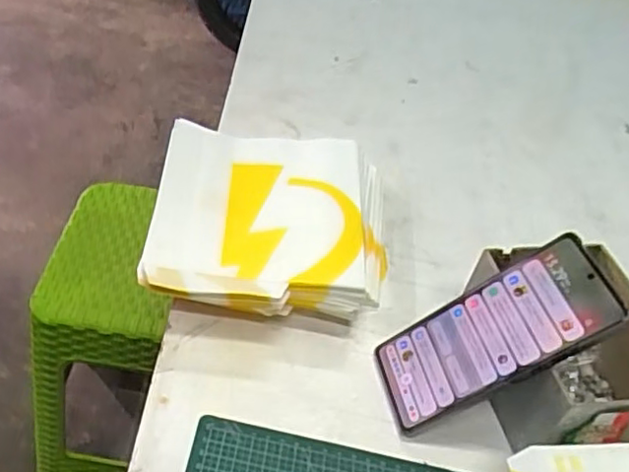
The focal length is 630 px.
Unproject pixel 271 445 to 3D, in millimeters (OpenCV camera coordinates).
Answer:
(-31, 145, 435)

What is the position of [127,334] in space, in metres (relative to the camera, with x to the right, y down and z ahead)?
(-0.225, 0.119, 0.735)

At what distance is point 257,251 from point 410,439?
17.7cm

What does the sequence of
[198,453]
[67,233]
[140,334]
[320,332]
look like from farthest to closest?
[67,233] → [140,334] → [320,332] → [198,453]

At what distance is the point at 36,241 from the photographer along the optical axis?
4.826 ft

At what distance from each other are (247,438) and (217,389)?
0.046 meters

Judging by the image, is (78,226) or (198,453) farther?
(78,226)

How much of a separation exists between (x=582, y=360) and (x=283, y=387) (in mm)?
223

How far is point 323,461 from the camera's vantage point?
435mm

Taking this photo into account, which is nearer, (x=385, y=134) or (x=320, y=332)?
(x=320, y=332)

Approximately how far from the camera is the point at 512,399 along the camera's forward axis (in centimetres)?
48.7

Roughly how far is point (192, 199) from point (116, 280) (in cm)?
32.1

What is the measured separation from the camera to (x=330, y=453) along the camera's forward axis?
17.37 inches

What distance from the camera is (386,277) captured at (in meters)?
0.588

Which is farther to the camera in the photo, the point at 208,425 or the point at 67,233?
the point at 67,233

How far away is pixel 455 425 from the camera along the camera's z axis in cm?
47.7

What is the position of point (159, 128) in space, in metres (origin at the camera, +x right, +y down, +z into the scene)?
(-0.471, -0.327, 1.877)

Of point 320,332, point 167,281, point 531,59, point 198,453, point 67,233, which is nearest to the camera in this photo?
point 198,453

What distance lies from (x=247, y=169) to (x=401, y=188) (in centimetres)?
19.6

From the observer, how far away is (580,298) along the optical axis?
430 millimetres

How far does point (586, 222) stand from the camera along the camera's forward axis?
27.31 inches

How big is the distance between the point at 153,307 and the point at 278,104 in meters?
0.303

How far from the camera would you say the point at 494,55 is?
98.0 centimetres
